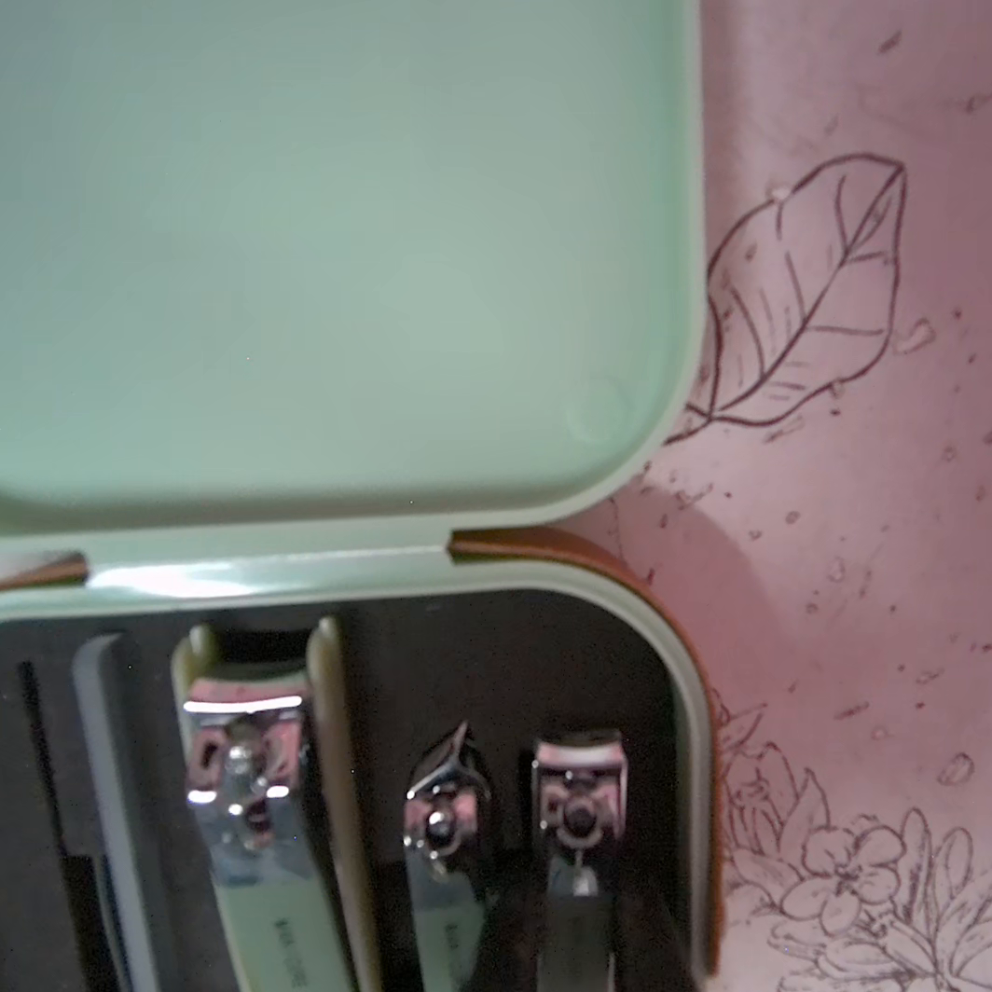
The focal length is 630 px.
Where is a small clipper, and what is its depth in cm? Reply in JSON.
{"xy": [449, 818], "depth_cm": 8.6}
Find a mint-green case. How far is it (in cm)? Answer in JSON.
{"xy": [226, 293], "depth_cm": 8.0}
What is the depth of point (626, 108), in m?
0.085
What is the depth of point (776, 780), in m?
0.109
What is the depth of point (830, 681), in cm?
10.6
